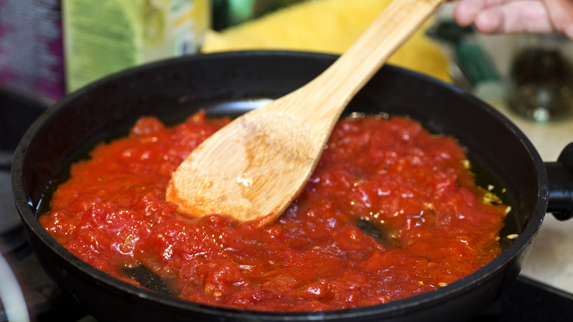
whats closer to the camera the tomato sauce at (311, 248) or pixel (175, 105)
In the depth comparison of the tomato sauce at (311, 248) and pixel (175, 105), the closer one is the tomato sauce at (311, 248).
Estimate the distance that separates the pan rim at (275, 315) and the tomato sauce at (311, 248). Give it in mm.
As the crow flies, the pan rim at (275, 315) to the tomato sauce at (311, 248) is 100 millimetres.
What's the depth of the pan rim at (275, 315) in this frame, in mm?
From the lens, the pan rim at (275, 315) is about 395 millimetres away.
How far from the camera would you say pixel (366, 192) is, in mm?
Pixel (366, 192) is at a depth of 539 millimetres.
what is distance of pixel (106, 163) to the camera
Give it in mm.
The depth of pixel (106, 163) is 558 millimetres.
